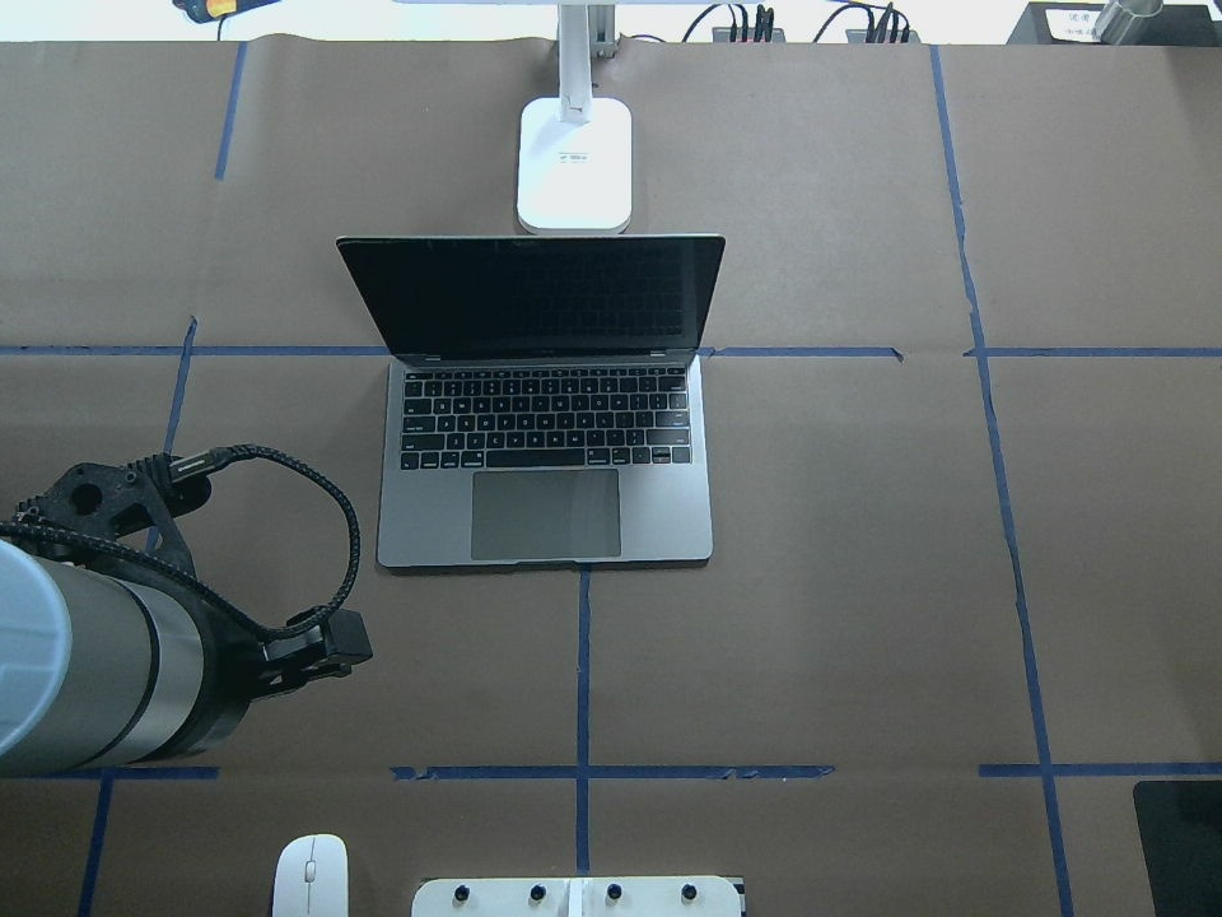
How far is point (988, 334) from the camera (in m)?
0.905
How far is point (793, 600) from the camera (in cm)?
81.3
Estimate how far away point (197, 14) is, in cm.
119.2
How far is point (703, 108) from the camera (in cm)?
100.9
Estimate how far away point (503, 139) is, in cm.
99.1
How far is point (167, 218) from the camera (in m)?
0.944
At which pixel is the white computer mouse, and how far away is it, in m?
(312, 870), 0.707 m
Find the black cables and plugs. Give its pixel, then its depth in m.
(885, 26), 1.135 m
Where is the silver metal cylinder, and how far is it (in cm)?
(1116, 18), 107.7 cm
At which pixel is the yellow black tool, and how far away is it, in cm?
(204, 12), 119.0 cm
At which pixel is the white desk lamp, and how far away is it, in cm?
(574, 148), 96.1 cm
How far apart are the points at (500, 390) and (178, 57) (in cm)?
57.7
